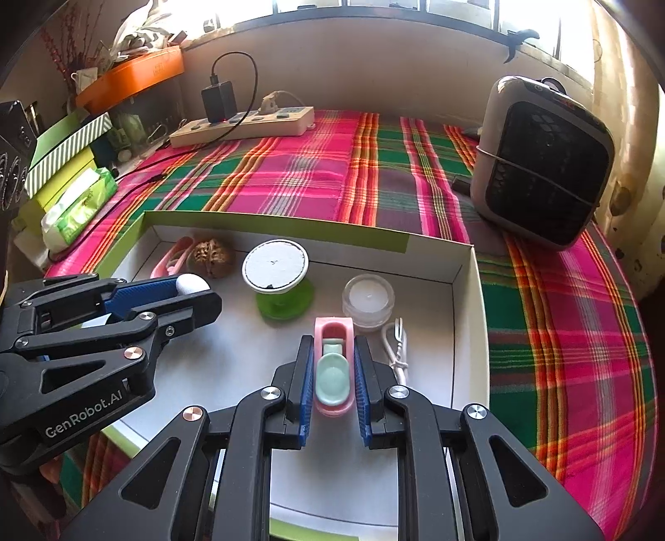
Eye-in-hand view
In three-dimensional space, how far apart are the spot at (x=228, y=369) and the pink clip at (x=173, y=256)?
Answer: About 90 millimetres apart.
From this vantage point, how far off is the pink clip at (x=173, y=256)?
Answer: Around 154 millimetres.
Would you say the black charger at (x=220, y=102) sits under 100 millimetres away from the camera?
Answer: no
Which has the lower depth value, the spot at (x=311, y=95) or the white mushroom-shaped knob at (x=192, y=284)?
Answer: The white mushroom-shaped knob at (x=192, y=284) is closer.
